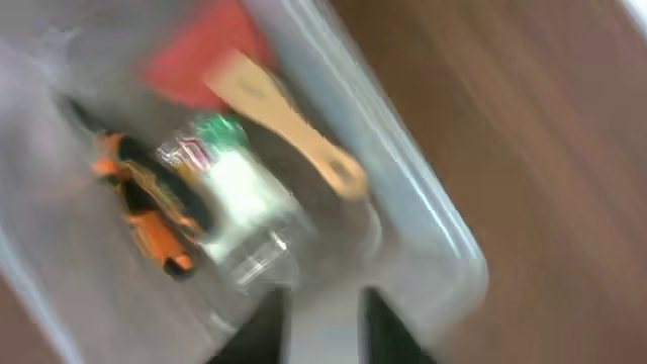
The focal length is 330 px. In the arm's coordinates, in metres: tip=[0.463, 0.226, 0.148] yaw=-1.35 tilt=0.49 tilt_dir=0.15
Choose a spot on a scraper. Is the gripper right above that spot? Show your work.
Scraper: pixel (217, 51)
Spot straight below the gripper: (313, 239)
Gap right in the picture ~ -0.072 m
Gap up in the picture ~ 0.138 m
Picture right, in the arm's axes = (cos(yaw), sin(yaw)) = (cos(-1.35), sin(-1.35)) = (0.219, -0.976)
Picture up, in the arm's axes = (-sin(yaw), cos(yaw)) = (0.976, 0.219)
Move = gap right * picture right + gap up * picture up = -0.072 * (0.219, -0.976) + 0.138 * (0.976, 0.219) = (0.119, 0.100) m
New position = tip + move = (0.463, 0.226) + (0.119, 0.100) = (0.582, 0.326) m
Length of the move = sqrt(0.119**2 + 0.100**2) = 0.155 m
Lined up (within 0.02 m)? 0.155 >= 0.02, so no
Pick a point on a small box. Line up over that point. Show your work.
Small box: pixel (238, 192)
Spot straight below the gripper: (313, 239)
Gap right in the picture ~ -0.050 m
Gap up in the picture ~ 0.034 m
Picture right, in the arm's axes = (cos(yaw), sin(yaw)) = (cos(-1.35), sin(-1.35)) = (0.219, -0.976)
Picture up, in the arm's axes = (-sin(yaw), cos(yaw)) = (0.976, 0.219)
Move = gap right * picture right + gap up * picture up = -0.050 * (0.219, -0.976) + 0.034 * (0.976, 0.219) = (0.022, 0.056) m
New position = tip + move = (0.463, 0.226) + (0.022, 0.056) = (0.485, 0.282) m
Length of the move = sqrt(0.022**2 + 0.056**2) = 0.060 m
Lined up before moving (within 0.02 m)? 0.060 >= 0.02, so no
